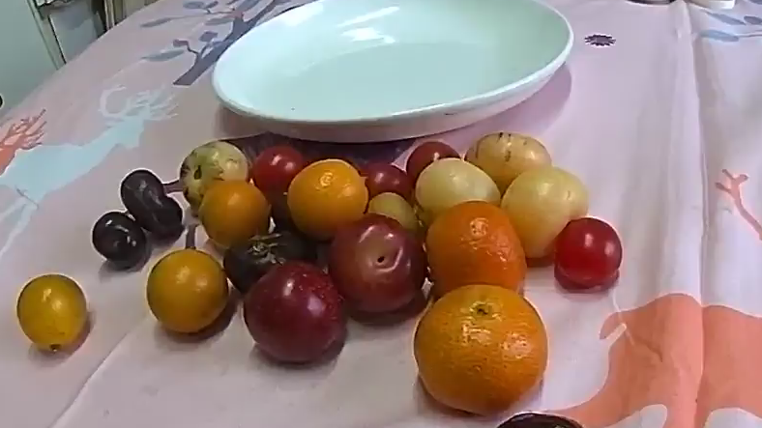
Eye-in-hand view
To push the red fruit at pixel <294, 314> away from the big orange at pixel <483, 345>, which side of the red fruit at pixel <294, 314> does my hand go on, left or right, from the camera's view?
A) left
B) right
B
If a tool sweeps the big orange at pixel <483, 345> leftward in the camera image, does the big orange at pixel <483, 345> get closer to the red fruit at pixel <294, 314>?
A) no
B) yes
B
